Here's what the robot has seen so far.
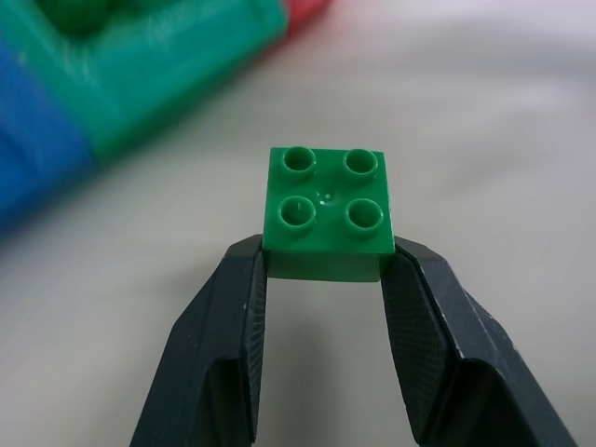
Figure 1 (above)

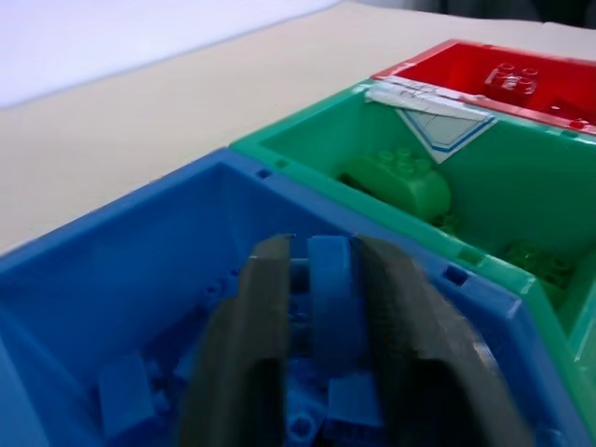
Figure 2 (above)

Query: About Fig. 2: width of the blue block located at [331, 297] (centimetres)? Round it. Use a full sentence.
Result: The physical width of the blue block located at [331, 297] comes out to 1cm.
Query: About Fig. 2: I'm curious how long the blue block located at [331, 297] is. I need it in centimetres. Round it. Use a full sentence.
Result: Measured along its longest side, the blue block located at [331, 297] is about 3cm.
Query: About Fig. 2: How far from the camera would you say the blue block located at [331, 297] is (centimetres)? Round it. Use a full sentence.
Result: The range from the camera to the blue block located at [331, 297] is 8cm.
